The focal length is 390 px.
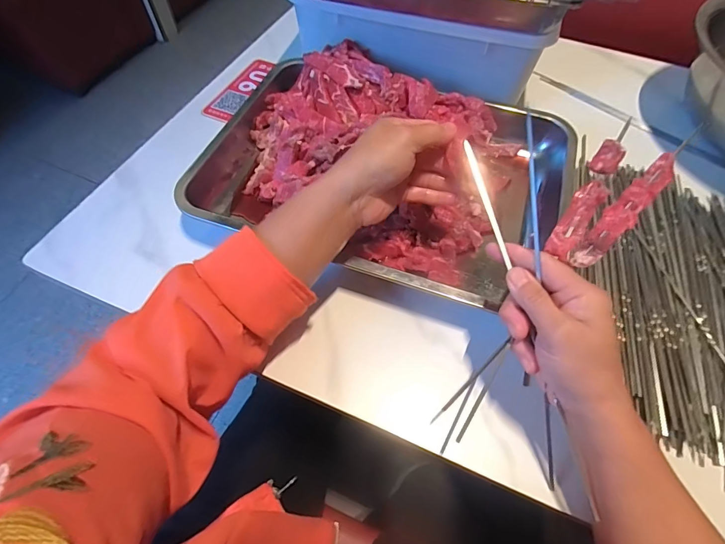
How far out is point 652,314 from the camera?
1.220 feet

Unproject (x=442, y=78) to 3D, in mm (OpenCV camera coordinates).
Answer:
(111, -270, 541)

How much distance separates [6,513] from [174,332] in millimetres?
121

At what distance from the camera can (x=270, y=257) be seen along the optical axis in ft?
0.965

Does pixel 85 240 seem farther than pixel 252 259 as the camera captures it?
Yes

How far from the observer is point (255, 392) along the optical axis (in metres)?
0.601

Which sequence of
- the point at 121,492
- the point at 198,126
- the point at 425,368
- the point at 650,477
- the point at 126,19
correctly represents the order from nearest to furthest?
the point at 121,492
the point at 650,477
the point at 425,368
the point at 198,126
the point at 126,19

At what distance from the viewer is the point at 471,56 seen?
510 mm

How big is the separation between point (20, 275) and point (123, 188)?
107.9cm

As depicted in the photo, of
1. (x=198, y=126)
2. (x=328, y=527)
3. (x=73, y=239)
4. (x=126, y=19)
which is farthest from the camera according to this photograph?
(x=126, y=19)

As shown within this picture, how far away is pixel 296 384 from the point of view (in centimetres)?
34.3

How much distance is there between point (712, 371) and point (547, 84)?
448 millimetres

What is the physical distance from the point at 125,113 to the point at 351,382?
1.830 metres

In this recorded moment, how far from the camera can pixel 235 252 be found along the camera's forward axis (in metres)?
0.293

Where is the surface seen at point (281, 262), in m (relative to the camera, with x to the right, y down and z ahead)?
(-0.062, -0.007, 0.296)

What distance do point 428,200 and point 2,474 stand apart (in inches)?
13.13

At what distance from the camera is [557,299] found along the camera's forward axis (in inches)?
11.03

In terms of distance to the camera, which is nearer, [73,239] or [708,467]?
[708,467]

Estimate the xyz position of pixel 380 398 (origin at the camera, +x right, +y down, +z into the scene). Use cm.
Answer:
(1.6, 11.2, 34.4)

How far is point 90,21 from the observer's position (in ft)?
4.802

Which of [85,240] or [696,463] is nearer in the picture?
[696,463]

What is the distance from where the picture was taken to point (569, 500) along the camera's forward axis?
0.301 metres

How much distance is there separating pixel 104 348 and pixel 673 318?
0.487 meters
